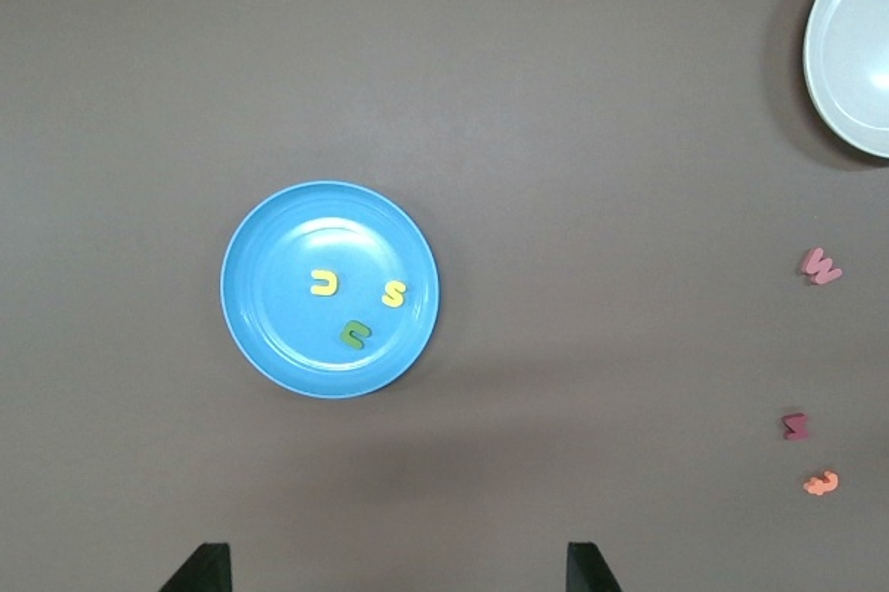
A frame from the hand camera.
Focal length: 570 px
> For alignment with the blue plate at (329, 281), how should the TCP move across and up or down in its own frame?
8.9 centimeters left, then 8.4 centimeters up
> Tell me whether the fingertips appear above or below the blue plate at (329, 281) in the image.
below
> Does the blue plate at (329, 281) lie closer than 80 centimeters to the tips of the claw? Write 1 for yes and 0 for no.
1
